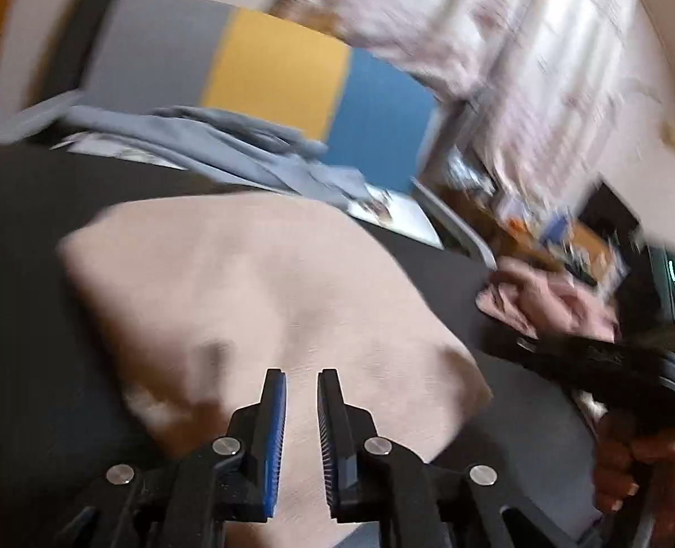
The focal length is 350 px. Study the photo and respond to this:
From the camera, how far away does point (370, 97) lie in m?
1.03

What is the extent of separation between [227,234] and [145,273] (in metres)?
0.07

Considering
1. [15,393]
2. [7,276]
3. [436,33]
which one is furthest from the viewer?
[436,33]

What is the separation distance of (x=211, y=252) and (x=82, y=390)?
12.5 cm

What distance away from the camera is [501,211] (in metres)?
1.43

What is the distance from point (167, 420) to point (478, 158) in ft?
5.33

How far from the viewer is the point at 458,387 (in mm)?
236

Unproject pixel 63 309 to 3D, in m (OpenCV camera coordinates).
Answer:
(-0.198, 0.024, 0.194)

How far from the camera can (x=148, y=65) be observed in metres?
0.75

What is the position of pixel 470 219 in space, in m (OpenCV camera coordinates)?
(0.607, -0.250, 1.484)

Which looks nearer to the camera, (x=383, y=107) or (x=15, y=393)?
(x=15, y=393)

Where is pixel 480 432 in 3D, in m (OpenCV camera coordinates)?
(0.139, 0.147, 0.285)

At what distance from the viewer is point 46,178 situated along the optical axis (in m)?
0.31

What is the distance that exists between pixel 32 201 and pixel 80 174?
98 millimetres

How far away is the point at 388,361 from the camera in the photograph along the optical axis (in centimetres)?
22.7

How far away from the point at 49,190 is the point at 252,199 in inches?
10.41

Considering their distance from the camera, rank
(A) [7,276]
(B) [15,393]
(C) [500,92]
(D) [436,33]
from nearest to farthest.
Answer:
(B) [15,393] < (A) [7,276] < (D) [436,33] < (C) [500,92]

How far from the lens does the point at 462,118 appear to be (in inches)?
53.25

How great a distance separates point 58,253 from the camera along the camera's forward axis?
0.23 meters

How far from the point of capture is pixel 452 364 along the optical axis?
0.25 m

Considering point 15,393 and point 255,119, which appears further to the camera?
point 255,119

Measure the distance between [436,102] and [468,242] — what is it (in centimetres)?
62.0

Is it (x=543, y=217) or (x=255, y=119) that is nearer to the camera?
(x=255, y=119)
